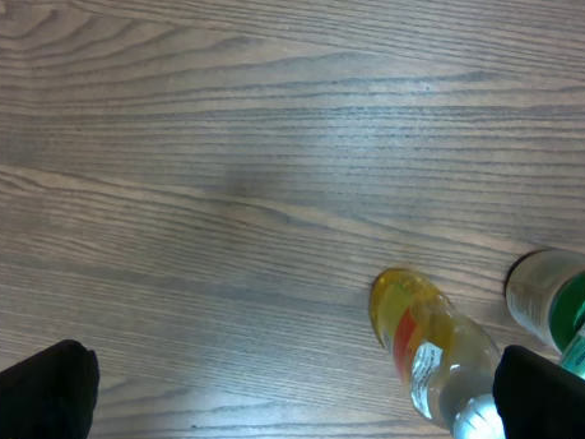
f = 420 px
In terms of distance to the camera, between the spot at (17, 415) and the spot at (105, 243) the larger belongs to the spot at (105, 243).
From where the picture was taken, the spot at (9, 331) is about 0.339 meters away.
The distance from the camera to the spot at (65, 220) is 0.327 meters.
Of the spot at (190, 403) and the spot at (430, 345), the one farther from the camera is the spot at (190, 403).
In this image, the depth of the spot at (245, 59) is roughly 0.310 meters.
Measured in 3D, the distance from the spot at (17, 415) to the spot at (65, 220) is 0.290 meters.
